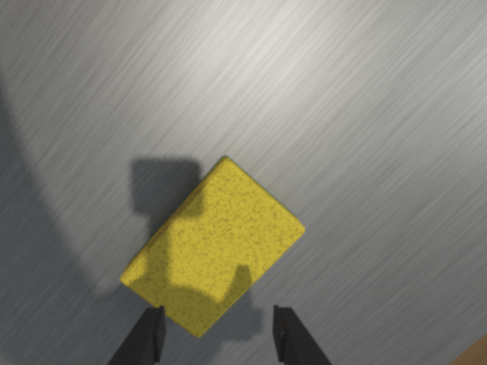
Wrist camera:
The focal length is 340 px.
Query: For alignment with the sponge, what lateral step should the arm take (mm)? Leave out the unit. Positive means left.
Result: 4
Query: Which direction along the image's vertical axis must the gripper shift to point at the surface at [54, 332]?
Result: down
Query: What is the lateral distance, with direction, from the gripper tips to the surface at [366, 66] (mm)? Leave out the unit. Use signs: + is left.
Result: -95
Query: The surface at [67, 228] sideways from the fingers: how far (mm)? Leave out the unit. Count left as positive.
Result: 108
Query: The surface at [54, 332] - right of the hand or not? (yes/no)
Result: no
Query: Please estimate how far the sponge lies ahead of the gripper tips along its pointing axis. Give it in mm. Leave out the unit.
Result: 82
